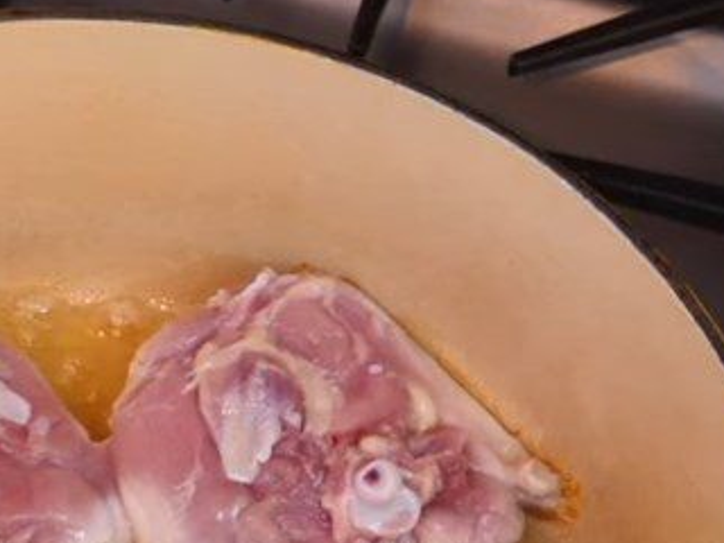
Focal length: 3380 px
Range to the raw chicken thigh at (308, 471)? Use mm. No need to be exact. Just the number. 868
